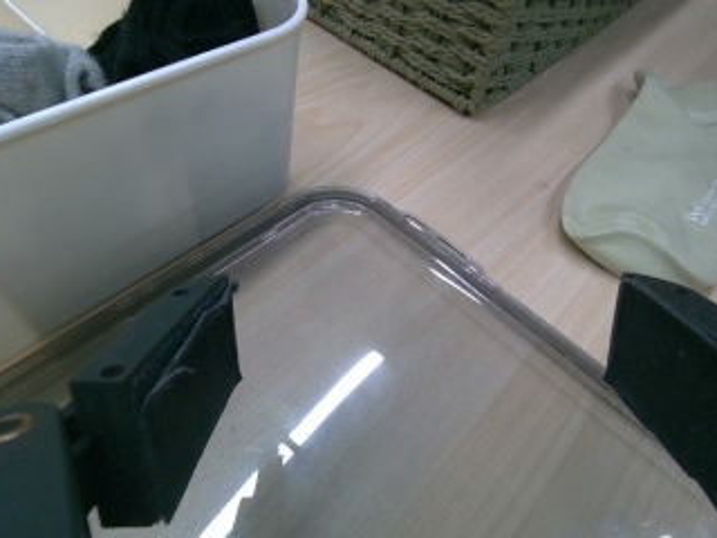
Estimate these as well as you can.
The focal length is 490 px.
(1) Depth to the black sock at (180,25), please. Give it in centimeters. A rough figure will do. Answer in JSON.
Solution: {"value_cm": 15}
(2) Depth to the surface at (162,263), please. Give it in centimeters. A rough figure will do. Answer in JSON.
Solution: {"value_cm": 17}
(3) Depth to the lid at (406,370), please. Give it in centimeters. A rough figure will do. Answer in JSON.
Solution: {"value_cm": 16}
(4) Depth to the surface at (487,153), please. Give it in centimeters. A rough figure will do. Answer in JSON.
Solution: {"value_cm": 24}
